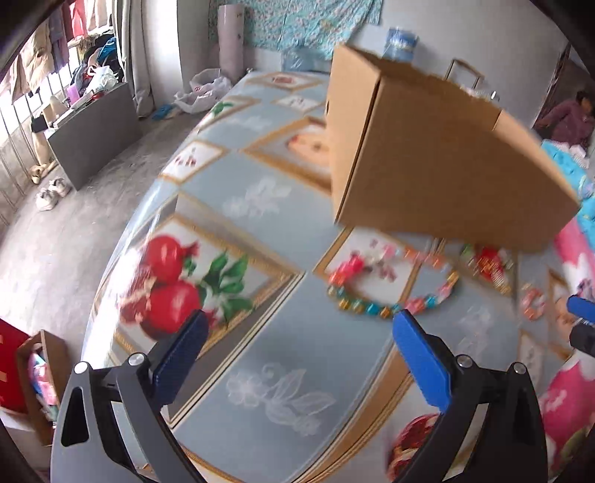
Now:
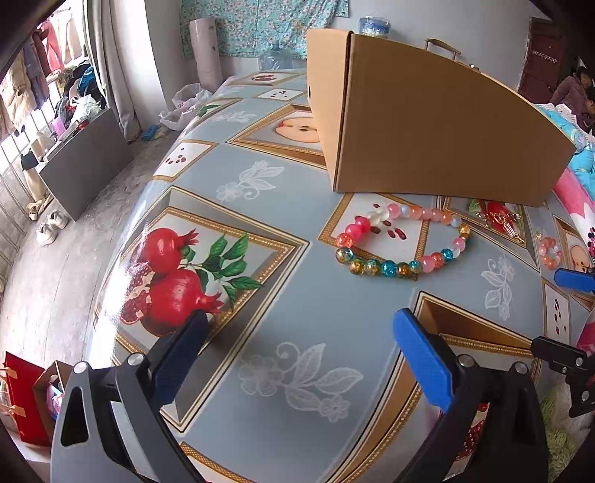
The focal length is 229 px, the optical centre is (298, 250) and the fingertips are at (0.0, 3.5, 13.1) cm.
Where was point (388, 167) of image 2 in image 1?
[391, 209]
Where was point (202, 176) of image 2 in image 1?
[210, 186]
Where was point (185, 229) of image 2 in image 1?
[188, 239]
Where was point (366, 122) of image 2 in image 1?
[379, 167]
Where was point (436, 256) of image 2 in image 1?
[420, 301]
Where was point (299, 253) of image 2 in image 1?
[294, 282]
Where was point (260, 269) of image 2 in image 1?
[257, 292]
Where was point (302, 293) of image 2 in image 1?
[292, 321]
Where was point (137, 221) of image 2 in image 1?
[142, 220]
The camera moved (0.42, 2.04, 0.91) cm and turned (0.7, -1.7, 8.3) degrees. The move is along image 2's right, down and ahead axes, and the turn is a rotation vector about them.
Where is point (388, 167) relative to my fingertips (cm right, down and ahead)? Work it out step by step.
Same point in image 1: (391, 209)
Lens distortion: too large to triangulate
Estimated depth: about 14.3 cm
Right of the camera: about 6.3 cm
Down from the camera: about -5.8 cm
From the fingertips = (right, down, depth) - fingertips = (6.3, -5.8, 14.3) - (0.0, 3.5, 13.1) = (6.3, -9.3, 1.2) cm
Is that point where the fingertips would close? no
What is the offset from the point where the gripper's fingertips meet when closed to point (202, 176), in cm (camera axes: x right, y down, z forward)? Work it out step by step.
Same point in image 1: (210, 186)
Lens distortion: too large to triangulate
Estimated depth: about 18.1 cm
Right of the camera: about -8.4 cm
Down from the camera: about -6.5 cm
From the fingertips = (right, down, depth) - fingertips = (-8.4, -6.5, 18.1) - (0.0, 3.5, 13.1) = (-8.4, -10.0, 5.0) cm
Is that point where the fingertips would close? no
